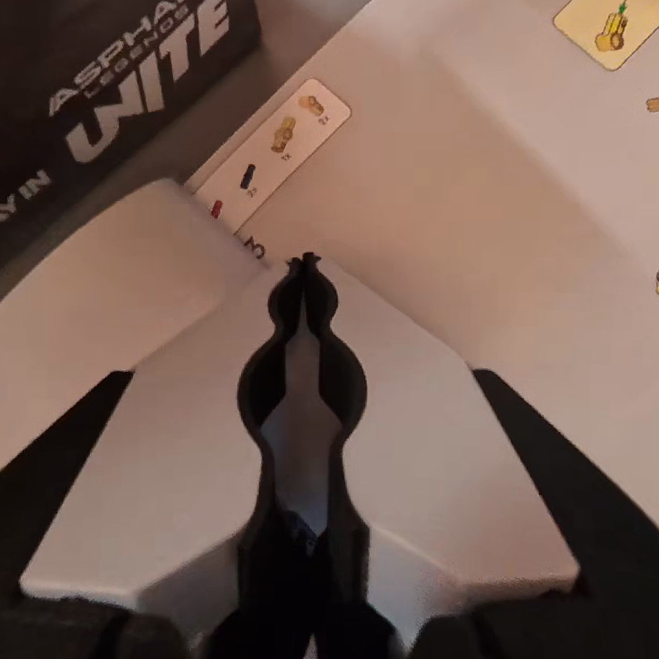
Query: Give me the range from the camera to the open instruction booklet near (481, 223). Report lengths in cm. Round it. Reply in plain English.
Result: Around 16 centimetres.
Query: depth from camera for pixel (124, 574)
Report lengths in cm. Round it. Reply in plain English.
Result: About 7 centimetres.
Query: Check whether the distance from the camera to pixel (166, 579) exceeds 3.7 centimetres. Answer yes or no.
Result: yes
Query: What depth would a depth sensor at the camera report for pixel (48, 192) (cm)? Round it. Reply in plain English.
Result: Pixel (48, 192) sits about 15 centimetres away.
